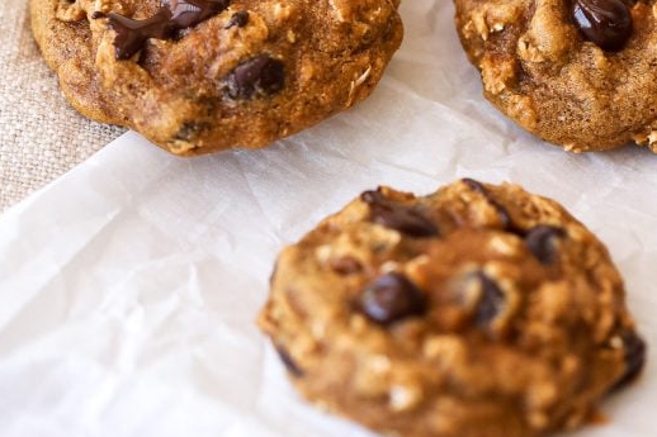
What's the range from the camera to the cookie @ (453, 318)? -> 0.334 metres
